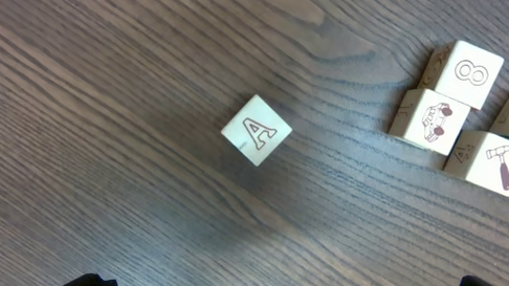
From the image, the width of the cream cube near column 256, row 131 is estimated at 30 mm.
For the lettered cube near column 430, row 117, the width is 36 mm.
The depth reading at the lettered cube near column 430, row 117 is 192 mm.
